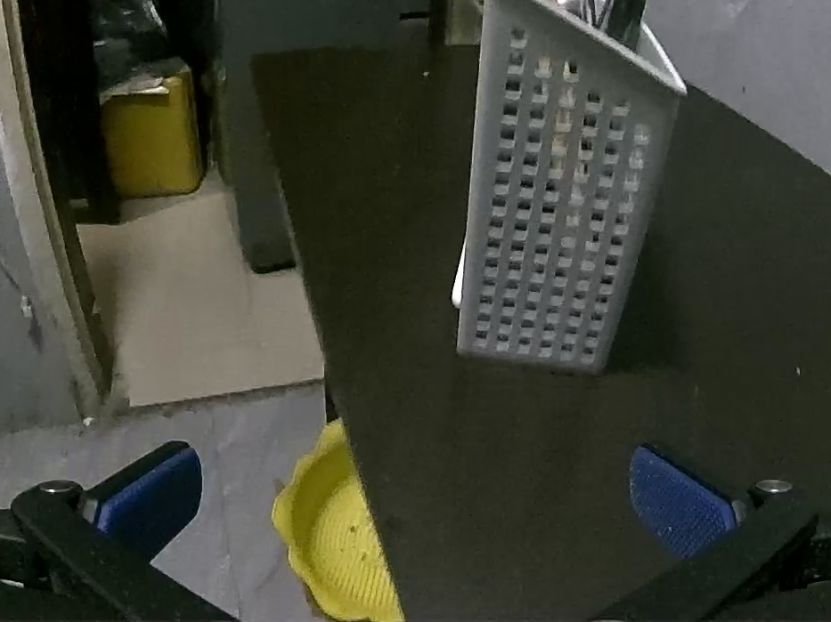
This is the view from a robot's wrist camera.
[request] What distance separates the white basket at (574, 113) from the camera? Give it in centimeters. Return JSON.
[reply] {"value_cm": 23.3}
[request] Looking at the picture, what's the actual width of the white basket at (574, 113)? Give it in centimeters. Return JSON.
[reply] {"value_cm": 7.4}
